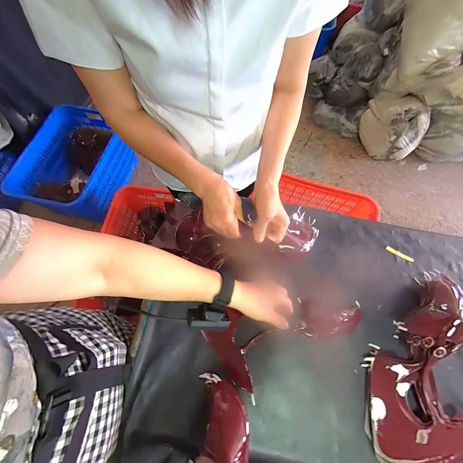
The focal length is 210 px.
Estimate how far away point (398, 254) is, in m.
0.534
